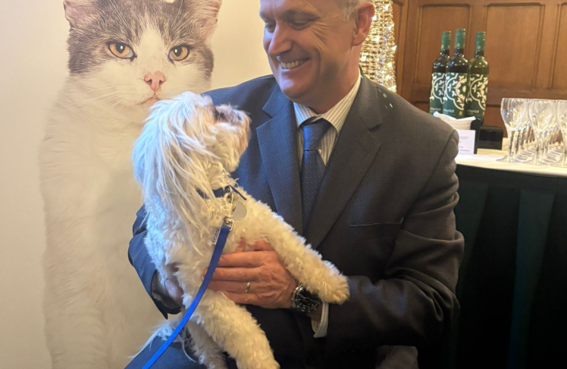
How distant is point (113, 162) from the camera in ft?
5.32

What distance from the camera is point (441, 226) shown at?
1.33 m

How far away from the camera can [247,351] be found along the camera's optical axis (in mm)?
1084

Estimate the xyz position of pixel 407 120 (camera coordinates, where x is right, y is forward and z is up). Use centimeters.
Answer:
(36, 137, 19)

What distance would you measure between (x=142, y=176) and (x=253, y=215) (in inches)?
11.3

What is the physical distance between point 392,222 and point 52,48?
111cm

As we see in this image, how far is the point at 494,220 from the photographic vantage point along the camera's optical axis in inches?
74.2

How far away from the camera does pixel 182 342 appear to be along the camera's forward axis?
4.49 feet

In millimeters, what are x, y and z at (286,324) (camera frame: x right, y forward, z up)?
(9, 1238, -367)

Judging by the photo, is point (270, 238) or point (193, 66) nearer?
point (270, 238)

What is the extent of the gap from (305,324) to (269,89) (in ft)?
2.49

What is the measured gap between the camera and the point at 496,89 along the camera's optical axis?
461 centimetres

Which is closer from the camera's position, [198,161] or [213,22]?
[198,161]

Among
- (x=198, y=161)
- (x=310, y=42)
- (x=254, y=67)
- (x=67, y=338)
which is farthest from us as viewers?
(x=254, y=67)

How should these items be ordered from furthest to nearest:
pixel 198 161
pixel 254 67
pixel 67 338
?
1. pixel 254 67
2. pixel 67 338
3. pixel 198 161

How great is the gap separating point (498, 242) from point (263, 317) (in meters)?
1.12

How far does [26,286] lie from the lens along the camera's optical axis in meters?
1.45

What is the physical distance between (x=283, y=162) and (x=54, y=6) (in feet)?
2.64

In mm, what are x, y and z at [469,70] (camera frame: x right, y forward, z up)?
(924, 2345, 566)

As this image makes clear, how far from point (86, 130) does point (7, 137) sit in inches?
9.6

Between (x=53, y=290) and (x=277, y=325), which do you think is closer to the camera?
(x=277, y=325)

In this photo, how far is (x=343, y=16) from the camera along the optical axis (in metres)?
1.34

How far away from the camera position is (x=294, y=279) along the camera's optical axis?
122 centimetres
